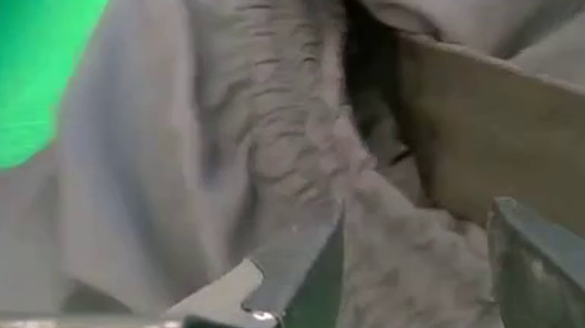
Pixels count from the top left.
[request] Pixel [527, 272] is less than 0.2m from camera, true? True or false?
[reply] true
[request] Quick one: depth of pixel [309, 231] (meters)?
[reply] 0.087m
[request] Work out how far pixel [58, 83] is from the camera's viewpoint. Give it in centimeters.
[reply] 27.1cm
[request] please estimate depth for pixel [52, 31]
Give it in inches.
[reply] 11.3in
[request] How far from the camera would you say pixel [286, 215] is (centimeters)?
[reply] 17.6cm
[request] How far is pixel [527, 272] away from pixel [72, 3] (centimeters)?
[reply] 29.1cm
